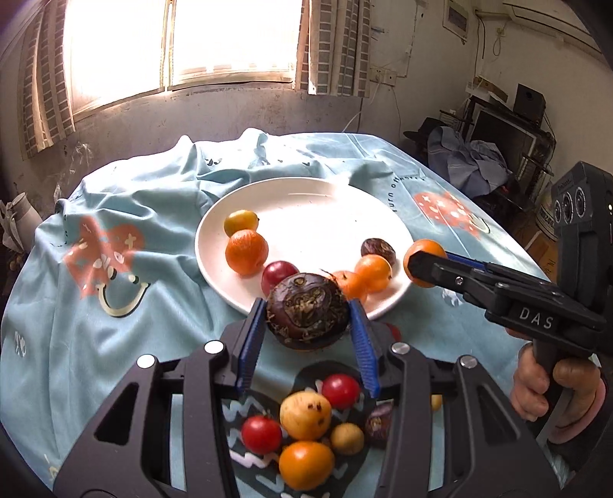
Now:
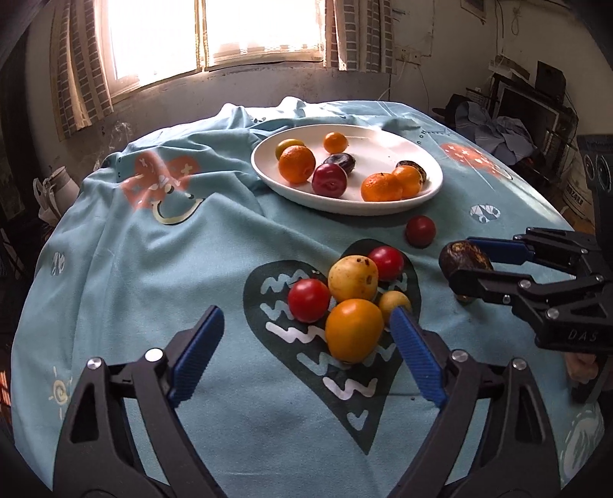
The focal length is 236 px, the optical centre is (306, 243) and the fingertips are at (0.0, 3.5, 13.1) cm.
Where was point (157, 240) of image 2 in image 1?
[107, 342]
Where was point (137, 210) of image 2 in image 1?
[83, 298]
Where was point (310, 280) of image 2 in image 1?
[262, 417]
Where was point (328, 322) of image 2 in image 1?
[281, 460]
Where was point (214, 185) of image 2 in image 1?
[158, 269]
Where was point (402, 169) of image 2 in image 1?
[369, 260]
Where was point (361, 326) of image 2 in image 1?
[311, 469]
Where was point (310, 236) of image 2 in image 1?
[259, 358]
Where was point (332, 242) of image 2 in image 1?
[283, 366]
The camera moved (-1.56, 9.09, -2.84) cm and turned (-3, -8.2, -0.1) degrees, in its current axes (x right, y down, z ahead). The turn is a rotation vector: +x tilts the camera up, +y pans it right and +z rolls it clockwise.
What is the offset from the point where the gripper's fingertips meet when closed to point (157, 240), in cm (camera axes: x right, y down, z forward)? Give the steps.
Same point in image 1: (107, 342)
Lens distortion: too large to triangulate
Depth by eye ≈ 21.1 cm
Right of the camera ≈ -15.6 cm
Down from the camera ≈ -0.2 cm
From the fingertips = (right, down, depth) - fingertips = (-15.6, -0.2, 21.1) - (0.0, 3.5, 13.1) = (-15.6, -3.7, 8.0) cm
Between the fingers? no
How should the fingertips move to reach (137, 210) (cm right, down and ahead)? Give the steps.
Same point in image 1: (83, 298)
Lens distortion: too large to triangulate
Depth by eye ≈ 22.7 cm
Right of the camera ≈ -20.2 cm
Down from the camera ≈ -3.8 cm
From the fingertips = (right, down, depth) - fingertips = (-20.2, -3.8, 22.7) - (0.0, 3.5, 13.1) = (-20.2, -7.3, 9.6) cm
Between the fingers? no
